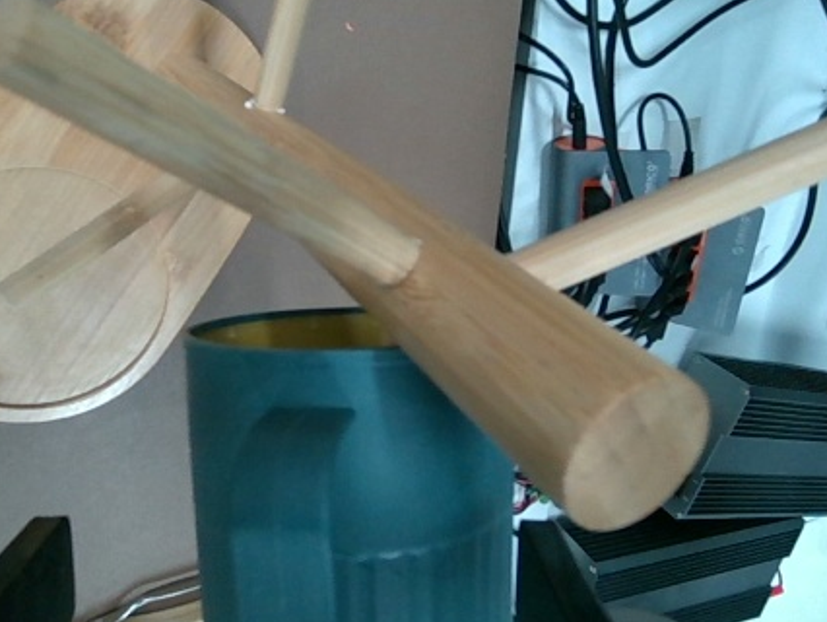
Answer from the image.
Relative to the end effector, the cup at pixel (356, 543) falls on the right.
